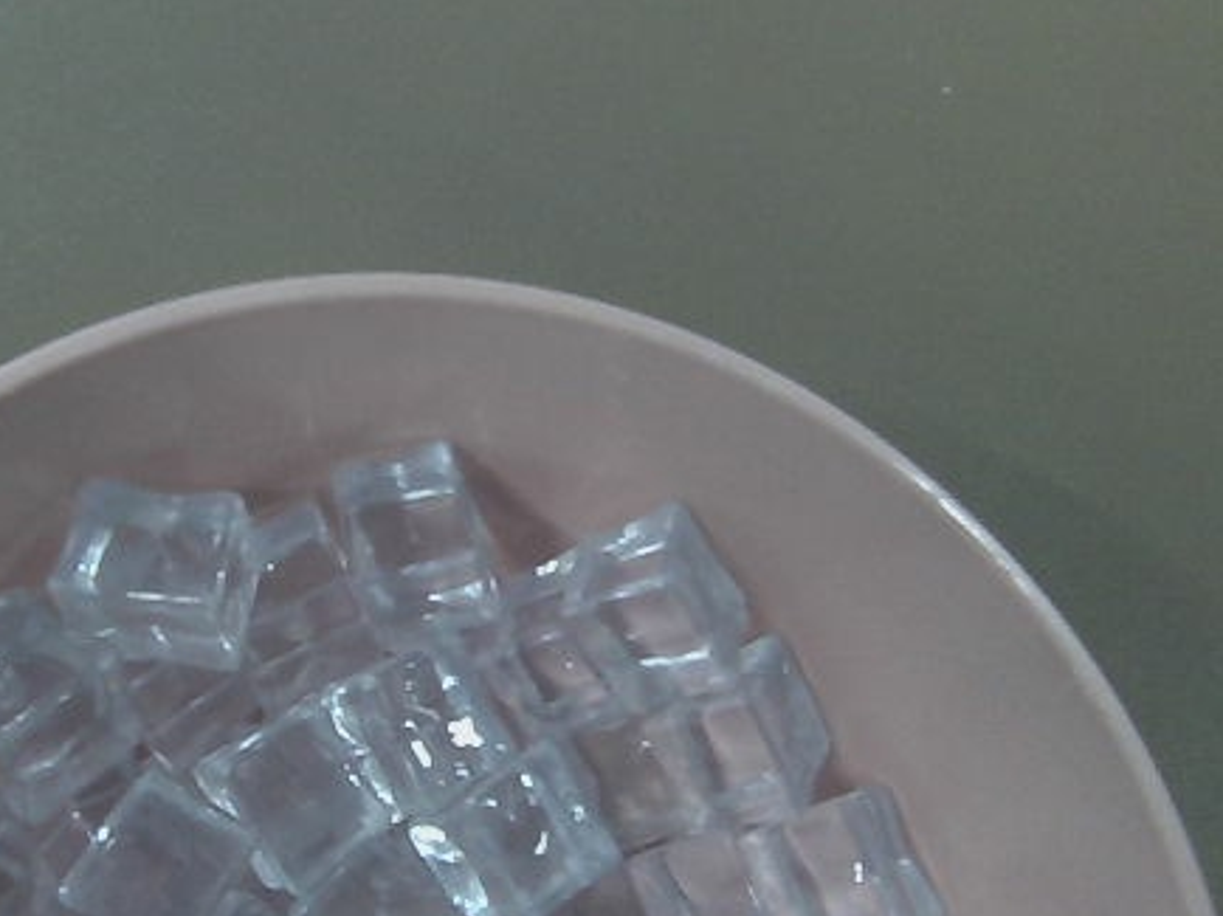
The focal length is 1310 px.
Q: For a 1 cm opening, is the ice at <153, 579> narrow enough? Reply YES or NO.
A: NO
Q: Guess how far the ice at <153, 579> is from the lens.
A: 18.1 cm
